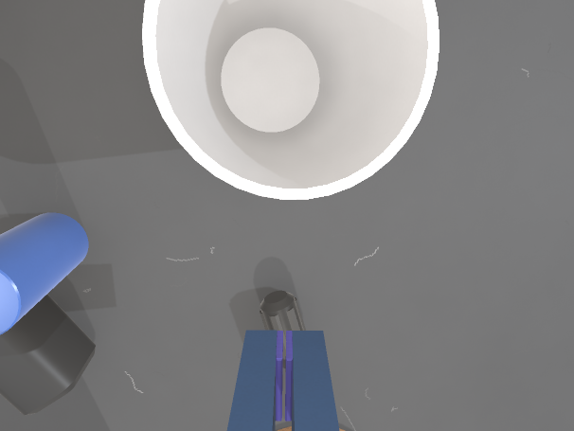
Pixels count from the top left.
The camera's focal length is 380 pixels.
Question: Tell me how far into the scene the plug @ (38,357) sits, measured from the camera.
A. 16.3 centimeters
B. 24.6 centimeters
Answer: A. 16.3 centimeters

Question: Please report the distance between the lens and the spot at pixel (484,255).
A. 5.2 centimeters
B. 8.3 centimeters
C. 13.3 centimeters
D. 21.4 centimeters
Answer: D. 21.4 centimeters

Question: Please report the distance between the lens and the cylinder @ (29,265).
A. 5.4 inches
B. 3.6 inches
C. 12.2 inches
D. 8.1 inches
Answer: A. 5.4 inches

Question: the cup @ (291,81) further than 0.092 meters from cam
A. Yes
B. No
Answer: A. Yes

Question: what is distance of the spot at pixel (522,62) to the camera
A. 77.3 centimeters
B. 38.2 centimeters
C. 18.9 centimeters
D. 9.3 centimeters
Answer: C. 18.9 centimeters

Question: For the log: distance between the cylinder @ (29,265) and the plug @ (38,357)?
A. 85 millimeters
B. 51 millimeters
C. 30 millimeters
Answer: B. 51 millimeters

